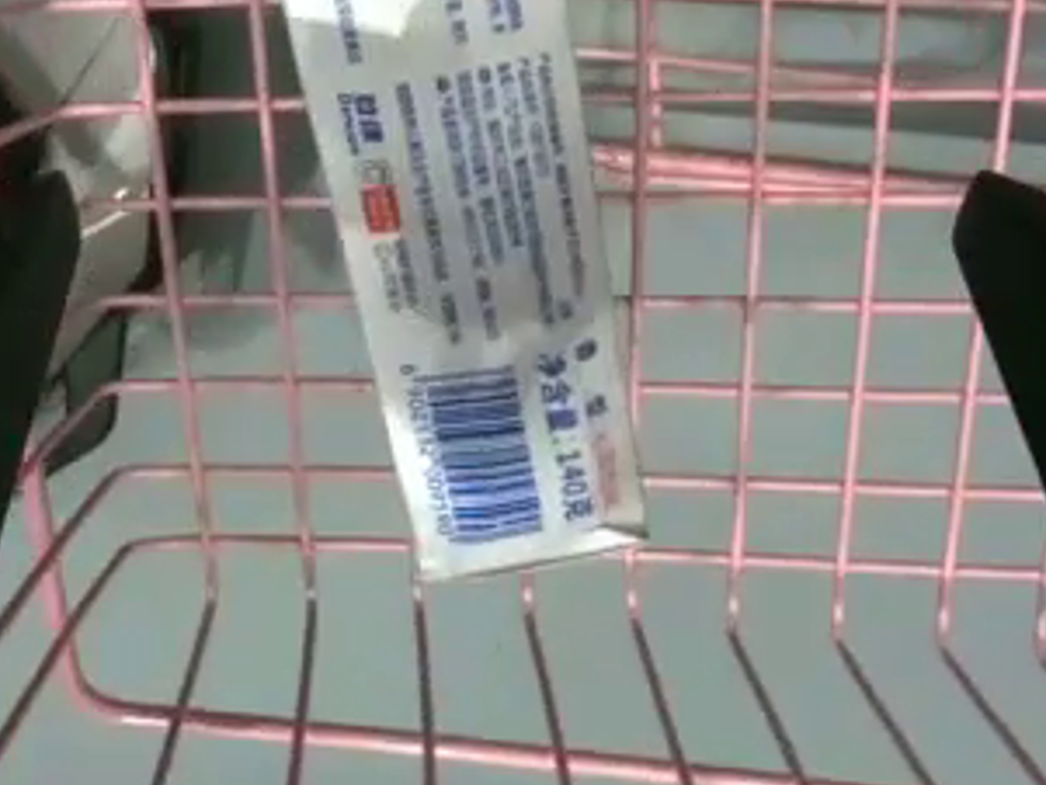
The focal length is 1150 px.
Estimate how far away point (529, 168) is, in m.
0.170
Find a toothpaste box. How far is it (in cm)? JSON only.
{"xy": [446, 81], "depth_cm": 16.5}
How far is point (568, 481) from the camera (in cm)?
18.9
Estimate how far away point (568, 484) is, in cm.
18.9
